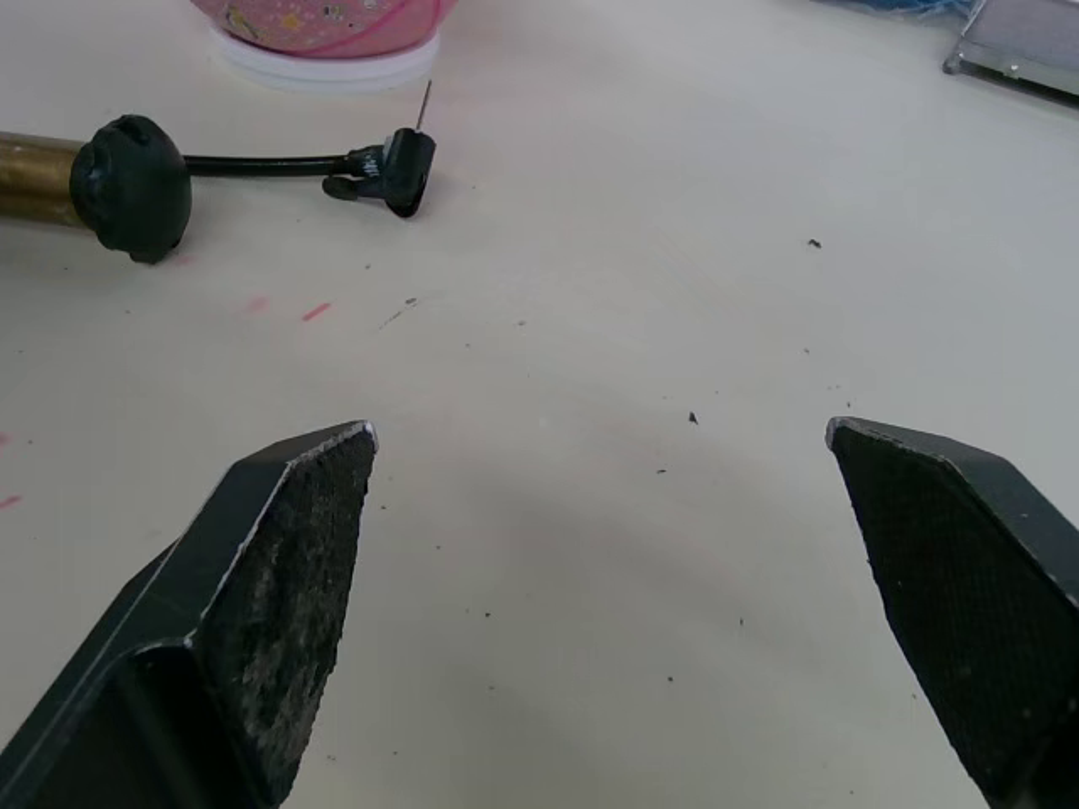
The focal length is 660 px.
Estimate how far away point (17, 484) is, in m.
0.157
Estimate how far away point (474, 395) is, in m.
0.191
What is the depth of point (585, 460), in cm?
17.7
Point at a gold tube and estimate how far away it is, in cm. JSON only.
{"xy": [36, 164], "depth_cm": 20.0}
